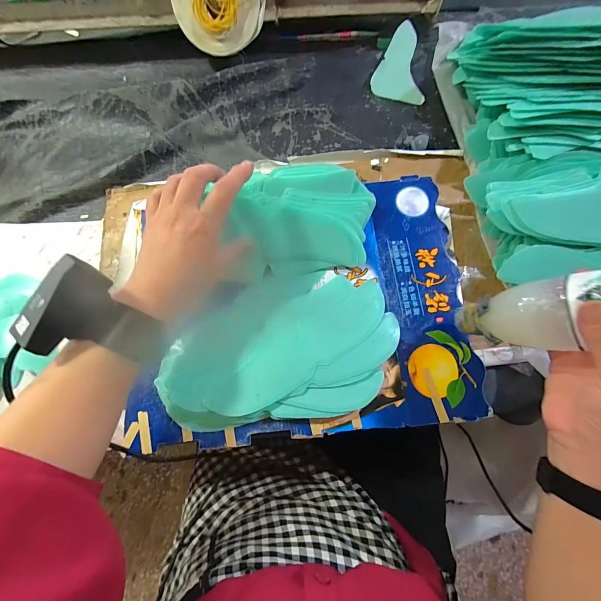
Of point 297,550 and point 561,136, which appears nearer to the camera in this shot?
point 297,550

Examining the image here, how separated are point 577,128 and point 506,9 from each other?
34.3 centimetres

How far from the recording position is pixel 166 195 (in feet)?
0.915

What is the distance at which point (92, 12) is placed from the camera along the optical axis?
426 millimetres

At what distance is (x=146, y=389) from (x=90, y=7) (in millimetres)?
540

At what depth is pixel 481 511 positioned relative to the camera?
67.2 cm

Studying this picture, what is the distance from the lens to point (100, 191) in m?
0.414

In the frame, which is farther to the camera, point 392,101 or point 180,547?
point 392,101

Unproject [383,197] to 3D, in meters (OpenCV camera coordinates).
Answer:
(0.110, -0.137, 0.394)

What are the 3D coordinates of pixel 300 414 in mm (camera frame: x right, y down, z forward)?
(0, 124, 321)

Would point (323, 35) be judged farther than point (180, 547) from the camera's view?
Yes

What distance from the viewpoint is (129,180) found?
1.375ft

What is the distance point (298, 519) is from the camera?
35.8 centimetres

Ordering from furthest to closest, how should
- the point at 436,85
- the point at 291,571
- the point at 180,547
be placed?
1. the point at 436,85
2. the point at 180,547
3. the point at 291,571

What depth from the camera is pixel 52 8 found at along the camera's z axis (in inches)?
16.95

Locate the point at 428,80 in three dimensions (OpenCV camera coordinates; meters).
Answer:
(0.201, -0.345, 0.466)

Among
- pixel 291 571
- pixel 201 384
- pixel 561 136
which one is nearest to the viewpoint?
pixel 291 571

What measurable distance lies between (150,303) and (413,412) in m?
0.290

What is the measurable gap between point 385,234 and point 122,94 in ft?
1.399

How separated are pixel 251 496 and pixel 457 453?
0.575 meters

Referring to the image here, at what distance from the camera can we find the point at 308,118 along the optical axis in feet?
1.464

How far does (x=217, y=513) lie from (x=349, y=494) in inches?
7.29

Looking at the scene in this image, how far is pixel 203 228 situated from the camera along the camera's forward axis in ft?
0.898
